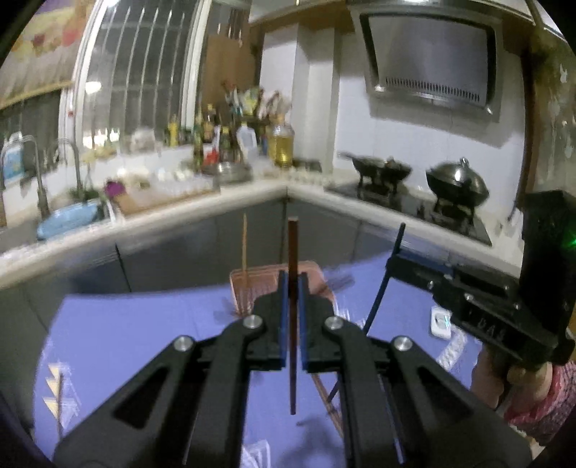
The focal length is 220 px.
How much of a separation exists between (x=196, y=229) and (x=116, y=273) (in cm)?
31.4

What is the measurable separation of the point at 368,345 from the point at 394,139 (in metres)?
1.298

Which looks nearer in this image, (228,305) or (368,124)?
(228,305)

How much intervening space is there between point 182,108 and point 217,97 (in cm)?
23.3

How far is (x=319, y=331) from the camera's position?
7.5 cm

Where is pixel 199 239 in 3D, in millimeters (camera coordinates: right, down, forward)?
(-321, 40, 723)

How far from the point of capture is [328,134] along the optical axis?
1.256 m

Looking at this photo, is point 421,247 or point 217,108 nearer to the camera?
point 421,247

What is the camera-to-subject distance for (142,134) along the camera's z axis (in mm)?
847

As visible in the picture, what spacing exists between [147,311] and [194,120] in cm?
112.1

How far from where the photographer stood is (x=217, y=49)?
3.294 feet

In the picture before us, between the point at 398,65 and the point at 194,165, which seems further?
the point at 194,165

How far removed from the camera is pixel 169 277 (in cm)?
65.7

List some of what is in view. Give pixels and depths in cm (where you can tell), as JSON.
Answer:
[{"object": "brown chopstick", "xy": [292, 252]}, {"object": "desk", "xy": [125, 338], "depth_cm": 29.9}]

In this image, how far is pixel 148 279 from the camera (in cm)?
59.3

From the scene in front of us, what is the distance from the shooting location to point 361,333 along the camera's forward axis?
0.069 m

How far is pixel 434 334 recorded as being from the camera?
385 mm

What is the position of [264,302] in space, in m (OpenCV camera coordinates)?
(-0.012, 0.032, 0.090)
